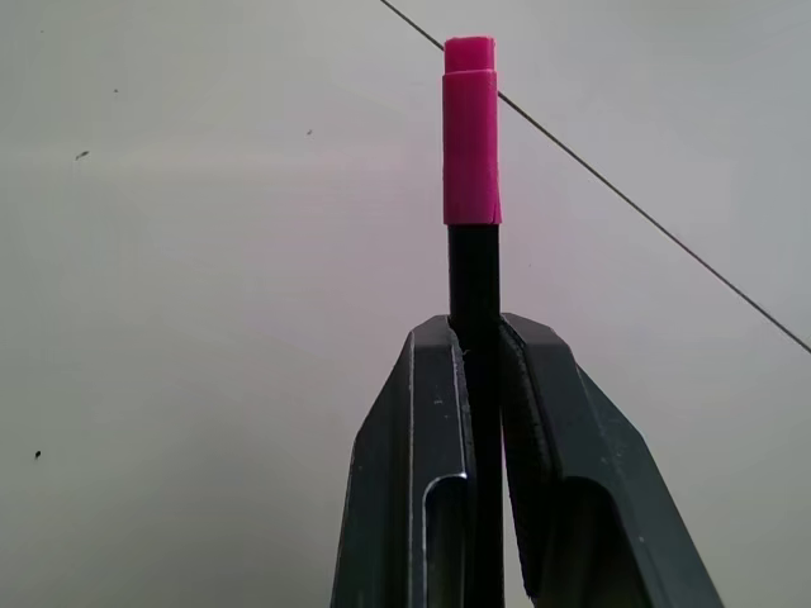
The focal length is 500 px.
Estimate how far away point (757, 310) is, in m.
0.184
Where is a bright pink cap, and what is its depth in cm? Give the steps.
Location: (469, 133)
Opposite edges: (468, 37), (472, 224)
Span in pixels = sqrt((472 - 468)^2 + (224 - 37)^2) = 187 px
Physical span ≈ 3.2 cm
Depth = focal length * physical span / span in pixels = 500 * 3.2 / 187 = 8.6 cm
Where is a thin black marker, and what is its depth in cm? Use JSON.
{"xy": [472, 271], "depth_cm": 8.8}
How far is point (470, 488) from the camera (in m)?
0.058
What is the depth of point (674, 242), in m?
0.188
